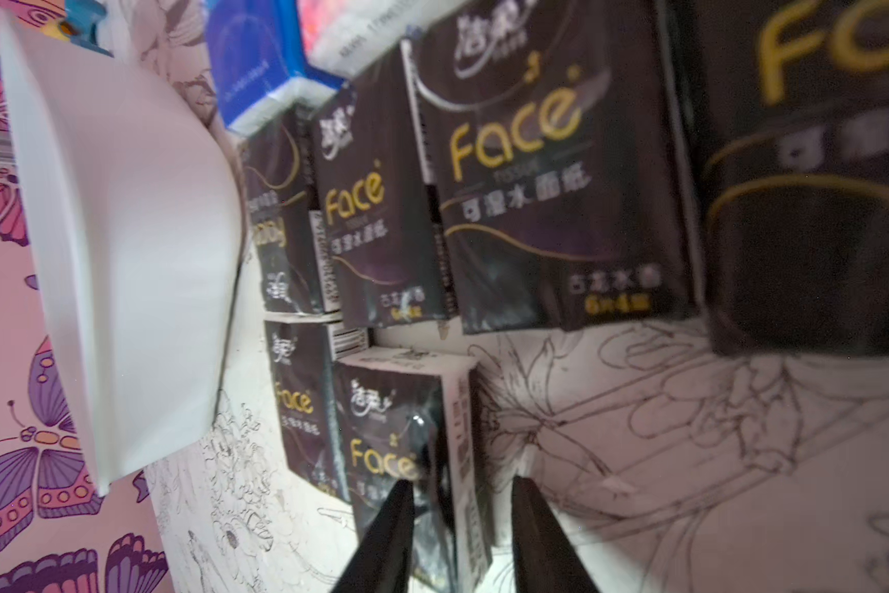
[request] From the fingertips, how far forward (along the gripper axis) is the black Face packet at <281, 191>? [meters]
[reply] 0.054 meters
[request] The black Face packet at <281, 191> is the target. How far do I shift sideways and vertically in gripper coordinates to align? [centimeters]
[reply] 6.1 centimeters to the left / 6.7 centimeters up
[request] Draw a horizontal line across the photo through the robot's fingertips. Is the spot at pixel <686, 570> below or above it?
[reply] below
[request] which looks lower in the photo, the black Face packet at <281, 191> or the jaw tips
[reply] the jaw tips
